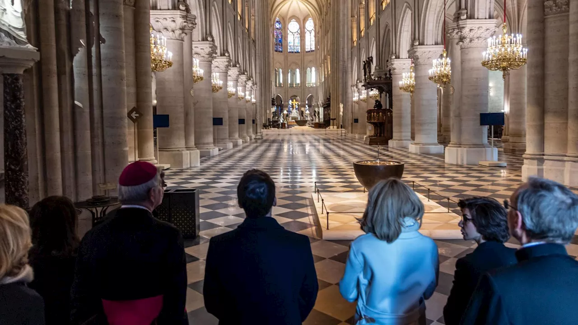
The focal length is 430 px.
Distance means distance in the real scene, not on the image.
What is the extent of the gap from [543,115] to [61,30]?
10430mm

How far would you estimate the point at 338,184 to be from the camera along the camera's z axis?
34.2 ft

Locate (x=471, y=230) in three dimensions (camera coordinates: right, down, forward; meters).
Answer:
(1.05, 0.39, 2.46)

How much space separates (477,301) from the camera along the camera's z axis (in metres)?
1.43

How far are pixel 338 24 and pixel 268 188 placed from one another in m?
46.2

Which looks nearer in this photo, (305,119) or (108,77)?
(108,77)

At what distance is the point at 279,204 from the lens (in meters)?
8.33

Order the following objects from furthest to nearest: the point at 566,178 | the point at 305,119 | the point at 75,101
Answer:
1. the point at 305,119
2. the point at 566,178
3. the point at 75,101

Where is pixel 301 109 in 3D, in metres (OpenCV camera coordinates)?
(2.20, -9.48, 76.31)

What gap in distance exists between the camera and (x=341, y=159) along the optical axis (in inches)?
653

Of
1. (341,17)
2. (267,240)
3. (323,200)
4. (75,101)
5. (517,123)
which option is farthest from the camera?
(341,17)

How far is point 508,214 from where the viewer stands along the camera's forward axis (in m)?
1.69

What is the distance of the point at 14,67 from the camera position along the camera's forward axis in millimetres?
4762

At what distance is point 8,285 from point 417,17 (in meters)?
20.1

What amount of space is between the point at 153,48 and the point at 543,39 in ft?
32.8

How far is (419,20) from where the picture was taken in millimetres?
19047

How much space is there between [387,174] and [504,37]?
24.7ft

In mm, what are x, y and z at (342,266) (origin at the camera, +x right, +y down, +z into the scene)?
(601, 1173, 4875)

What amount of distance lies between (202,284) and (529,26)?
1025 cm

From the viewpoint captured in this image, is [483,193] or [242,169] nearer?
[483,193]

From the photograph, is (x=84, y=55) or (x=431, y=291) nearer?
(x=431, y=291)

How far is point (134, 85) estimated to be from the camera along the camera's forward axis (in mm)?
9891

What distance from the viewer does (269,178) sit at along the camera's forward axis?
233 centimetres
